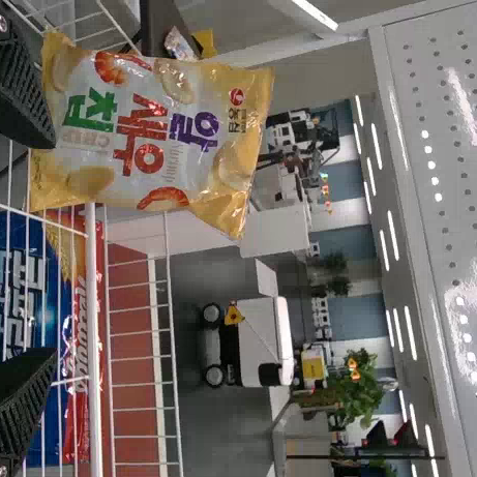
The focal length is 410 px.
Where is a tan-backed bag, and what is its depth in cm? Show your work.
Position in the image: (157, 133)
Opposite edges: (138, 208), (158, 59)
Size in pixels = √((158 - 138)² + (208 - 59)²) = 150 px
Actual size ≈ 15.2 cm
Depth = focal length · actual size / size in pixels = 410 · 15.2 / 150 = 41.5 cm
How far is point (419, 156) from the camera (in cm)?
38.5
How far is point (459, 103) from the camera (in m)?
0.38
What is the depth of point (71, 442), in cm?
41.9
